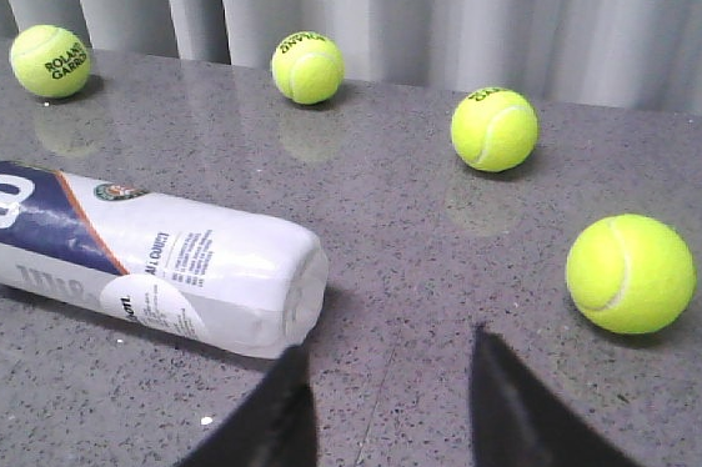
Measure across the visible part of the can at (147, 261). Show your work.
Actual size ≈ 6.8 cm
Opposite edges: (135, 322), (162, 194)
Size in the image = √((162 - 135)² + (322 - 194)²) = 131 px
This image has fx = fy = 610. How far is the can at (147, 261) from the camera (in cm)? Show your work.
Distance from the camera = focal length × actual size / size in the image = 610 × 6.8 / 131 = 31.7 cm
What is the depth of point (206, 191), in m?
0.47
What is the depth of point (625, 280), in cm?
32.0
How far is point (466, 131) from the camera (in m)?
0.47
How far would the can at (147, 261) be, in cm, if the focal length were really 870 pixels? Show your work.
Distance from the camera = focal length × actual size / size in the image = 870 × 6.8 / 131 = 45.2 cm
